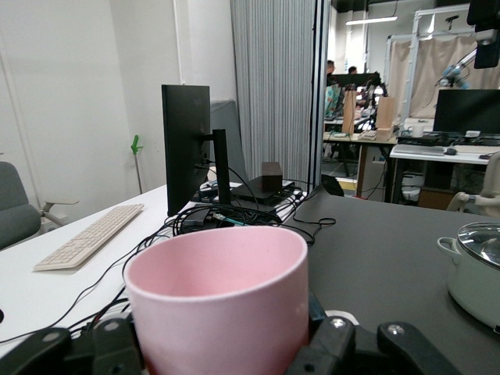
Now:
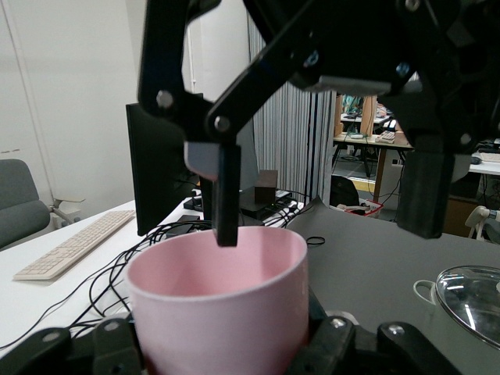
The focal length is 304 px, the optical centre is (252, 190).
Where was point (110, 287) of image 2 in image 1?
hidden
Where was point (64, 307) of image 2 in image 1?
[97, 290]
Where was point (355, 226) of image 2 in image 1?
[360, 208]
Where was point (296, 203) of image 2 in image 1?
[301, 191]
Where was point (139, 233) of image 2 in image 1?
[169, 214]
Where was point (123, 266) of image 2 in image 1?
hidden
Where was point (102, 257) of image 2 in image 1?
[123, 245]
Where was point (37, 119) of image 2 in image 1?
[22, 121]
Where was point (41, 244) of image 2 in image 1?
[52, 238]
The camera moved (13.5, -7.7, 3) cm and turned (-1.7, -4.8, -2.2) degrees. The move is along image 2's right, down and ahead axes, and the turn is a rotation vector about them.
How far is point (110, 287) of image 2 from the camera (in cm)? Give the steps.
In image 1: hidden, so can't triangulate
Depth by eye ≈ 78.5 cm
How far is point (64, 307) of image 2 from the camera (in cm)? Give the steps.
In image 1: (97, 290)
Lens distortion: small
Without the rotation = (97, 290) rotated by (1.7, 4.8, 2.2) degrees = (126, 271)
Shift in x = 126 − 64 = 62 px
Pixels from centre = 126 − 252 = -126 px
Depth = (focal length × move right − pixels from centre × move ahead) / shift = (304 × 13.5 − (-126) × 3) / 62 = (4104 − (-378)) / 62 = 4482 / 62 = 72.3 cm
